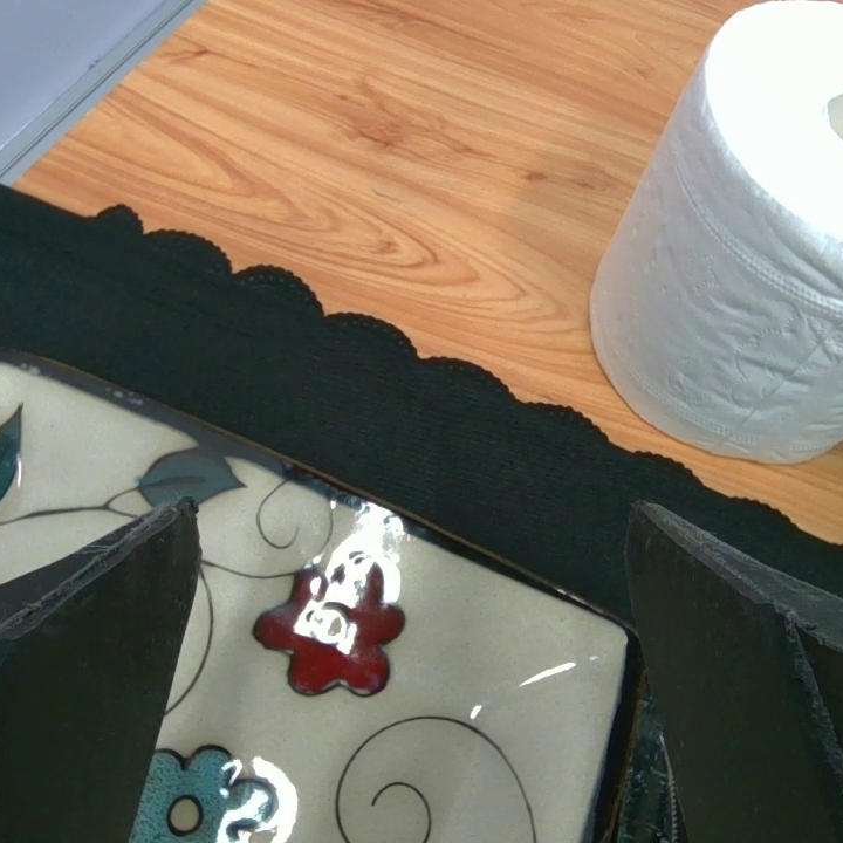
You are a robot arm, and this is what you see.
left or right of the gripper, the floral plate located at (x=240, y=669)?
left
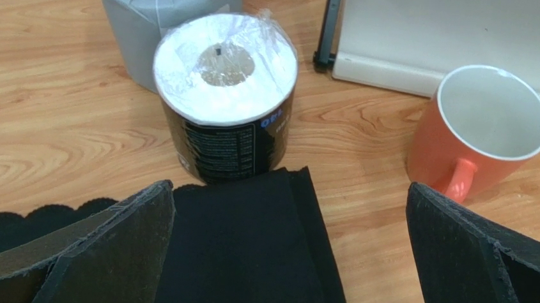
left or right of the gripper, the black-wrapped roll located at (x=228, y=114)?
left
